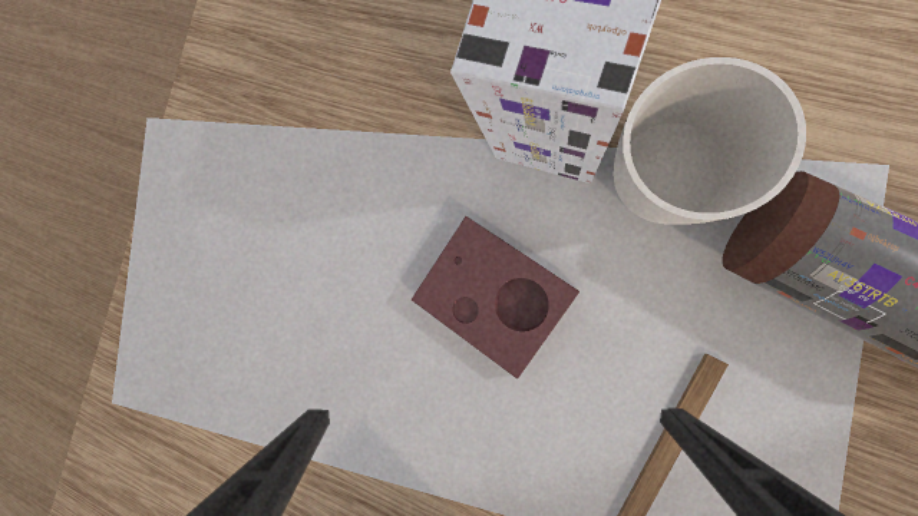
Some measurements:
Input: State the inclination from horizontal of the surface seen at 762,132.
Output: Around 87°
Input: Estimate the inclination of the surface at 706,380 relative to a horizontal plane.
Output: Around 0°
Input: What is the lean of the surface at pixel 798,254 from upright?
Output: Around 62°
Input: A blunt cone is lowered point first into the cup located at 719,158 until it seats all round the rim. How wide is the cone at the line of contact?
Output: Around 74 mm
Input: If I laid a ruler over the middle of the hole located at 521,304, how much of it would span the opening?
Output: Around 37 mm
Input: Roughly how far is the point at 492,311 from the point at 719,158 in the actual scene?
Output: Around 178 mm
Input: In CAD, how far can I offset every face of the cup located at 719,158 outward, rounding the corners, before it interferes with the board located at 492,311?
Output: Around 62 mm
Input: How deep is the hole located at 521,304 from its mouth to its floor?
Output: Around 15 mm
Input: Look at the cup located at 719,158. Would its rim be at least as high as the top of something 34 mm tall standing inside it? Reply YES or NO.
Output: YES
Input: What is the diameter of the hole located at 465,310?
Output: Around 19 mm
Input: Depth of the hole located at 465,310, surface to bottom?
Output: Around 4 mm
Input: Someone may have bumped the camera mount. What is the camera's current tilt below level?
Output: Around 77°
